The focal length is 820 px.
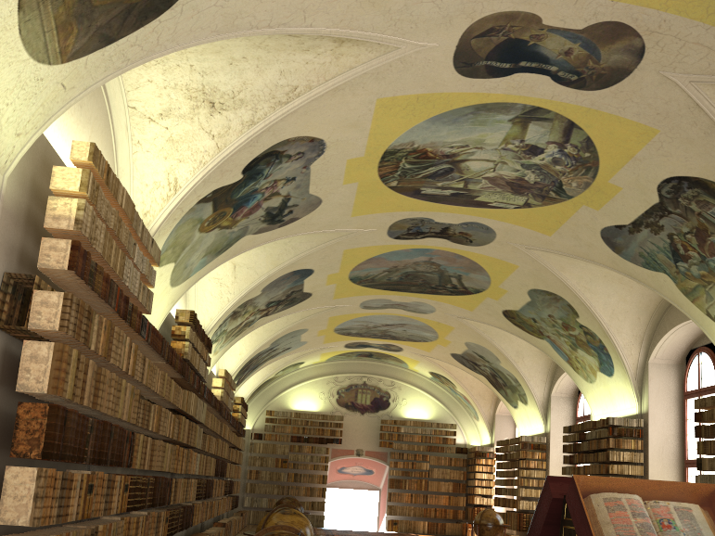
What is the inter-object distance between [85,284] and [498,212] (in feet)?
34.1

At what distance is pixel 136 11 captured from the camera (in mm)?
7543

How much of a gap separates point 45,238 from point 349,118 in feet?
18.7

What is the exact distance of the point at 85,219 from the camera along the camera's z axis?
783 centimetres

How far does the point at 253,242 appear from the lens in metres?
16.1

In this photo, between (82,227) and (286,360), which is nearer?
(82,227)

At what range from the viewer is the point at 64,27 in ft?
22.7

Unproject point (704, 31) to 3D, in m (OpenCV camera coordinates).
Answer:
(4.14, -2.82, 9.80)

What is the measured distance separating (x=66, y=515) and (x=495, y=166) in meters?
9.53

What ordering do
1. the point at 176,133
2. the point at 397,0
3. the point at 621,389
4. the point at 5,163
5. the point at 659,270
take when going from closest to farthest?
the point at 5,163, the point at 397,0, the point at 176,133, the point at 659,270, the point at 621,389

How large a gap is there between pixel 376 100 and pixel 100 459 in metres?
6.17

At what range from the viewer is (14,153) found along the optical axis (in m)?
7.29

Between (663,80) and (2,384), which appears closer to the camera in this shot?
(2,384)

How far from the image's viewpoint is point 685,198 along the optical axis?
13.4 meters

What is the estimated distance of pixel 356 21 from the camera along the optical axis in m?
9.73

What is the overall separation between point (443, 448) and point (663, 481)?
30032 mm

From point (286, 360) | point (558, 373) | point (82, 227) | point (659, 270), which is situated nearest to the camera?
point (82, 227)

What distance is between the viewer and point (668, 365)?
65.4ft

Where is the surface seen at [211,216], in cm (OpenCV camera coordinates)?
(-232, -82, 1334)

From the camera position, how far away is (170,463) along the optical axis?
14181 millimetres

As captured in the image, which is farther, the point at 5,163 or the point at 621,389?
the point at 621,389

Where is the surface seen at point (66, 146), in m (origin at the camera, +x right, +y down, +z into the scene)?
(-3.18, -1.33, 9.24)

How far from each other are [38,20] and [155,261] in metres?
5.10
